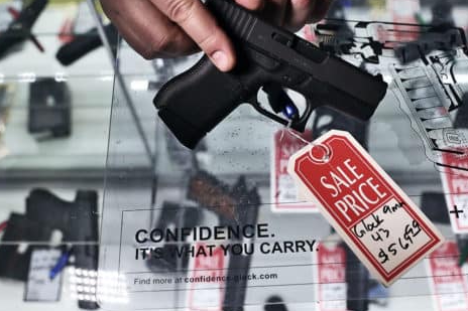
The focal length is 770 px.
**Estimate how far from the lens the black pistol @ (257,73) is. Report lengths in centimeters. No need to be exact. Just the number.**
63

**Quick one: depth of point (367,167)? Report lengths in centimeters. No need to be exact. Just the number.**
65

**Let me know the depth of point (205,170). Report lengths in centimeters. No need to be exact. Just the number.**
69

**How far does point (298,270) lie from the point of view of this shot? Report lengths in centimeters. No need to be exact. Just the number.**
62

**What's the depth of point (99,41) in this frame? Report lengths in centimeters. No need to be exact. Just the number.**
83

**Distance from the black pistol @ (257,73) to point (298,270)? Report lengths in centimeters. No need to be exact. Just the number.**
16

